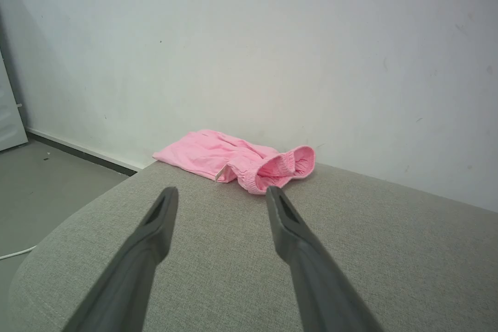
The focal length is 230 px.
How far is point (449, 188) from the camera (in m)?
0.576
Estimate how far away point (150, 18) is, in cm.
72.1
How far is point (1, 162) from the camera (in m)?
1.135
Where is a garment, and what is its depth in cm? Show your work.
Pixel: (210, 153)
Endpoints: (162, 150), (308, 174)
Size in pixels = √((308 − 162)² + (174 − 150)²) = 148 px
Actual size ≈ 31.7 cm
Distance = focal length × actual size / size in pixels = 230 × 31.7 / 148 = 49.3 cm
